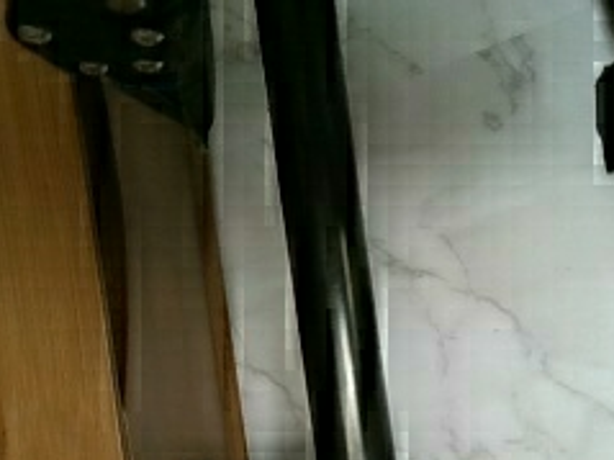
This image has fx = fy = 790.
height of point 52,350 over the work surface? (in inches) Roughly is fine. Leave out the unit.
0
